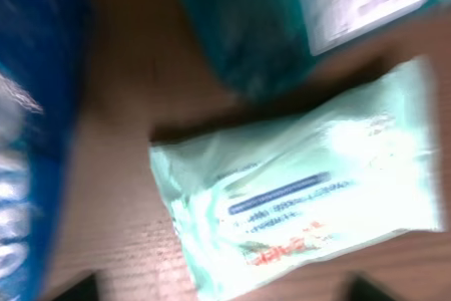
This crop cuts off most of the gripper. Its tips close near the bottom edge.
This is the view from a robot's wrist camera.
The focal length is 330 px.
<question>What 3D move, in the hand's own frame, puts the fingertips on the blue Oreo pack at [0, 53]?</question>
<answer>7.7 centimeters left, 6.0 centimeters up and 4.9 centimeters forward</answer>
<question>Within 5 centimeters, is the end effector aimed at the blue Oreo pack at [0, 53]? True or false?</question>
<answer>false</answer>
